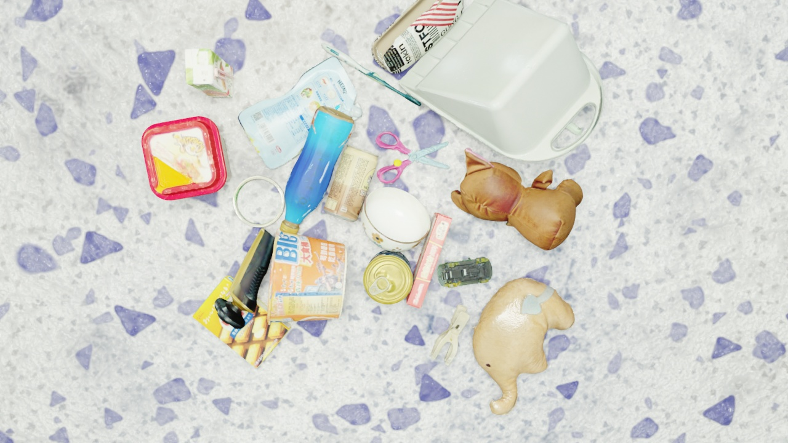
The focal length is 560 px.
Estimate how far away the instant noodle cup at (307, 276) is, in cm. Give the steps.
Edges: (301, 236), (301, 321)
Physical size ≈ 13.4 cm
Size in pixels = 321 - 236 = 85 px
Distance = focal length · physical size / size in pixels = 560 · 13.4 / 85 = 88.3 cm
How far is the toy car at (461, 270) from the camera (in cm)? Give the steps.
Edges: (437, 276), (492, 268)
Physical size ≈ 9.2 cm
Size in pixels = √((492 - 437)² + (276 - 268)²) = 56 px
Distance = focal length · physical size / size in pixels = 560 · 9.2 / 56 = 92.0 cm
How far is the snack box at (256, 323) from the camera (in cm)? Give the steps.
Edges: (209, 294), (274, 348)
Physical size ≈ 14.2 cm
Size in pixels = √((274 - 209)² + (348 - 294)²) = 85 px
Distance = focal length · physical size / size in pixels = 560 · 14.2 / 85 = 93.6 cm
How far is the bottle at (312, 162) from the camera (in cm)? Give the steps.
Edges: (338, 110), (287, 233)
Physical size ≈ 21.4 cm
Size in pixels = √((338 - 287)² + (233 - 110)²) = 133 px
Distance = focal length · physical size / size in pixels = 560 · 21.4 / 133 = 90.1 cm
